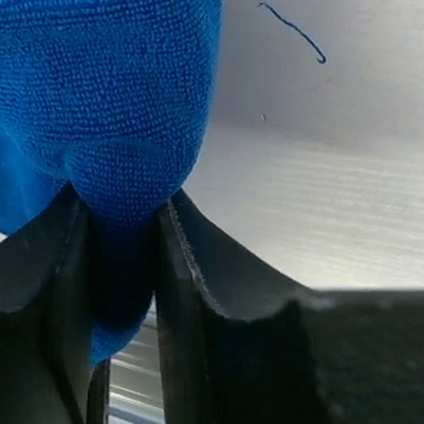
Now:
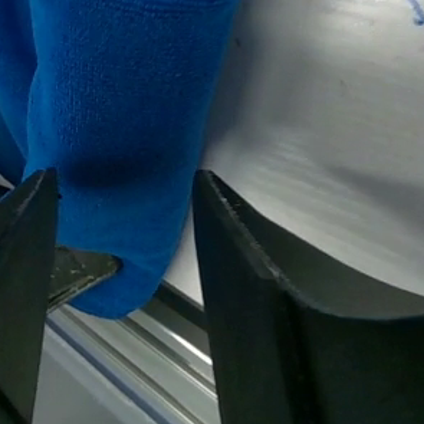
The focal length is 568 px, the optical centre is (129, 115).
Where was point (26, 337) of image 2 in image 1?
on the gripper
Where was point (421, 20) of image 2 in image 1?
[325, 57]
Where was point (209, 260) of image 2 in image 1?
on the gripper
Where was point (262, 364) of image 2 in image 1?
on the gripper
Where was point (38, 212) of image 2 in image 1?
on the gripper
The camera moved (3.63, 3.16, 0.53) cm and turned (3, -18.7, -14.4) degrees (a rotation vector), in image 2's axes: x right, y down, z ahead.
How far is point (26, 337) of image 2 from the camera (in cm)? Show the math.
Same point in image 1: it moves with the camera, so can't triangulate
Depth ≈ 10.8 cm
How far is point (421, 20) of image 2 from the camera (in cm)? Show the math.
Same point in image 1: (325, 57)
Lens distortion: small
Corrected for the turn = (325, 57) rotated by (-3, 18.7, 14.4) degrees = (573, 165)
Parallax in x = 573 − 421 = 152 px
Pixels from centre = 573 − 129 = 444 px
Depth = (focal length × move right − pixels from centre × move ahead) / parallax = (568 × 3.63 − 444 × 0.53) / 152 = (2061.84 − 235.32) / 152 = 1826.52 / 152 = 12.0 cm
